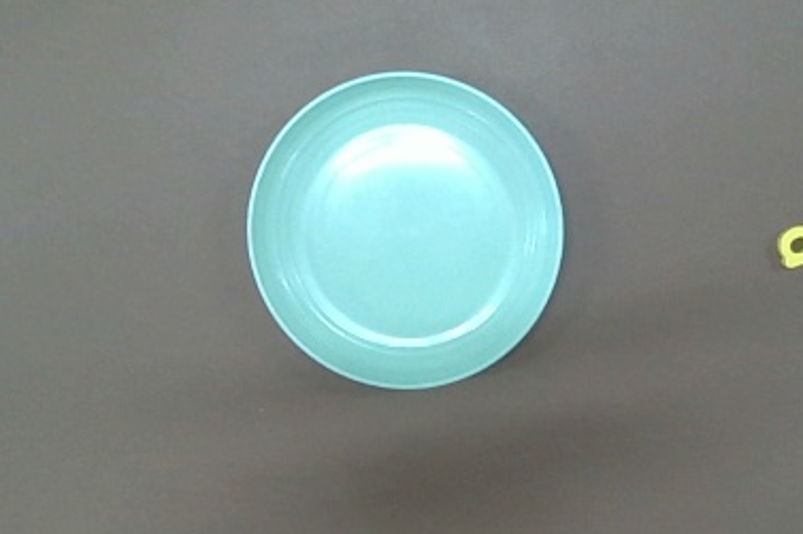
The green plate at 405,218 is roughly 20 cm across.
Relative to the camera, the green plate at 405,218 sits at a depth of 53 cm.
